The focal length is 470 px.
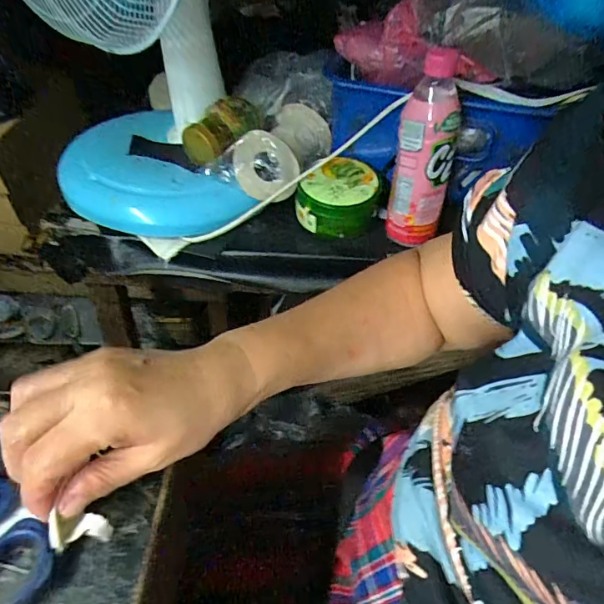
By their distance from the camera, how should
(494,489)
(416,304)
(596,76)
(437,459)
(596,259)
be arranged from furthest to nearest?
(596,76) → (416,304) → (437,459) → (494,489) → (596,259)

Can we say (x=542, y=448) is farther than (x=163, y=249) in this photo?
No

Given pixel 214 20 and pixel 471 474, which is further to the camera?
pixel 214 20

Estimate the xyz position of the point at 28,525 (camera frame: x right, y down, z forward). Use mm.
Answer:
(-137, 112, 233)

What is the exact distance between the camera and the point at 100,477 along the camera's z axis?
9.50 inches

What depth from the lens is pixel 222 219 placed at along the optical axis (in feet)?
1.857

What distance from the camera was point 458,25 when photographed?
0.479 m

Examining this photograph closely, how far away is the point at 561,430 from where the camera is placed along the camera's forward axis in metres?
0.200

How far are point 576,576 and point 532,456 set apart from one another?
1.83 inches

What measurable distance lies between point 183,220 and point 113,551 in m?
0.394

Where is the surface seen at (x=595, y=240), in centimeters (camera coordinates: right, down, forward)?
(11.9, -2.5, 19.0)

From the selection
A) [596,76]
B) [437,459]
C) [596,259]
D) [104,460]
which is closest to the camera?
[596,259]

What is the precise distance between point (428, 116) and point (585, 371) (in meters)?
0.339

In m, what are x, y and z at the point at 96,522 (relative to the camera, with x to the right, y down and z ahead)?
(-0.105, 0.112, 0.237)

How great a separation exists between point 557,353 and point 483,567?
0.399 feet

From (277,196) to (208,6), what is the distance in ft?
0.734

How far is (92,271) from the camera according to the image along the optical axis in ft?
2.024

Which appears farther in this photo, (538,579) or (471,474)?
(471,474)

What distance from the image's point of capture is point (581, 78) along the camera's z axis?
1.609 feet

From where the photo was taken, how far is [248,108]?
575mm

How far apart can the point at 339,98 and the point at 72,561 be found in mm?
520

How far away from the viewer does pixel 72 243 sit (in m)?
0.593

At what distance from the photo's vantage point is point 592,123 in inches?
8.13
